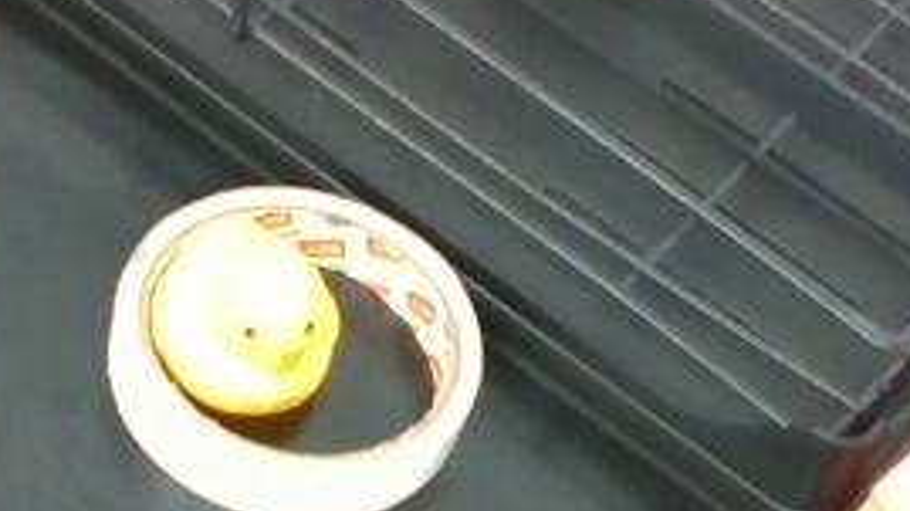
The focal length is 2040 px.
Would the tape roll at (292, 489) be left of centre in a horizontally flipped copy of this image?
No.

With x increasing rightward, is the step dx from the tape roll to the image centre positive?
Yes.

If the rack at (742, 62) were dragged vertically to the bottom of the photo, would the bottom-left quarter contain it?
No.

